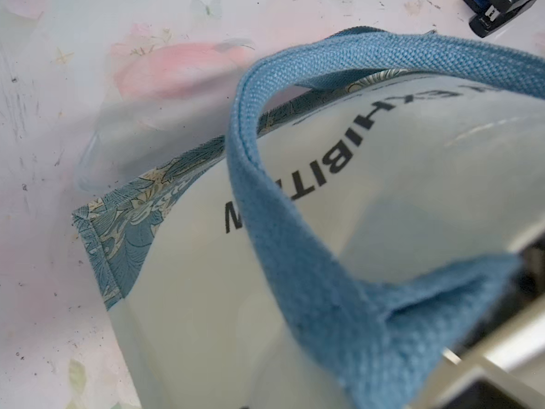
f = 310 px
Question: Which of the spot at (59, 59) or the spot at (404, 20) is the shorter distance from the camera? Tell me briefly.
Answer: It looks like the spot at (59, 59) is nearer.

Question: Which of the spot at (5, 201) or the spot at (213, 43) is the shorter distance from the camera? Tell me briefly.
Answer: It looks like the spot at (5, 201) is nearer.

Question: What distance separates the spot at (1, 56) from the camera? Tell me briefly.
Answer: The spot at (1, 56) sits about 0.381 meters away.

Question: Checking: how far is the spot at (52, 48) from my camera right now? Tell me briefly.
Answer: That's 0.393 meters.

